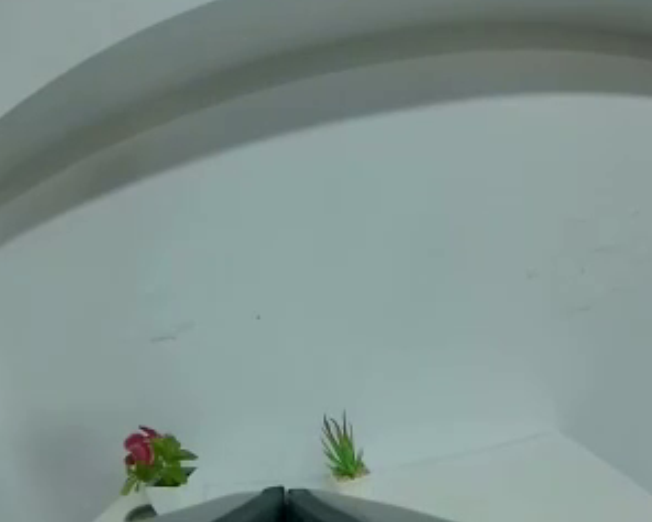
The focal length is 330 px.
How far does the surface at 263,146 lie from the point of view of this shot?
55.2 centimetres
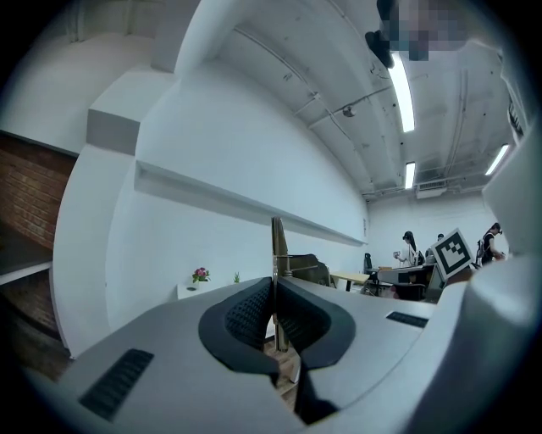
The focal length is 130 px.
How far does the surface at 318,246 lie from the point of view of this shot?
194.2 centimetres
